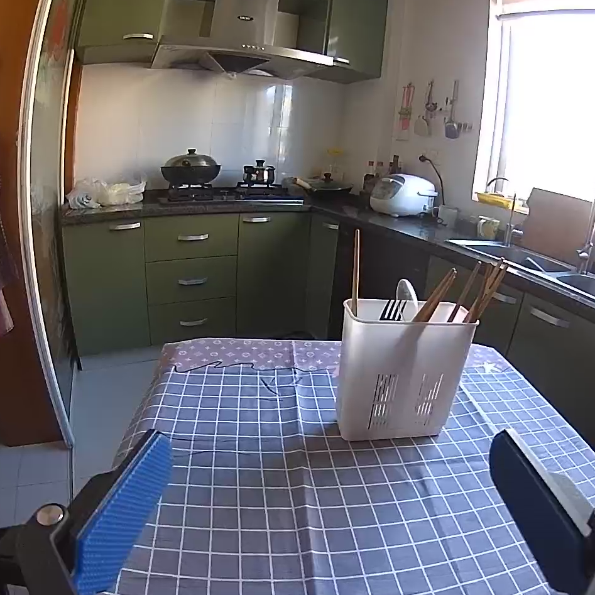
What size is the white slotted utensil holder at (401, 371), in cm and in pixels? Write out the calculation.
Real size: about 15.9 cm
Edges: (403, 436), (408, 304)
Size in the image = sqrt((408 - 403)^2 + (436 - 304)^2) = 132 px
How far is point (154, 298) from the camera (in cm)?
176.1
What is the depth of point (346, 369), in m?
0.41
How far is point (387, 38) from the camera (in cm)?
190.0
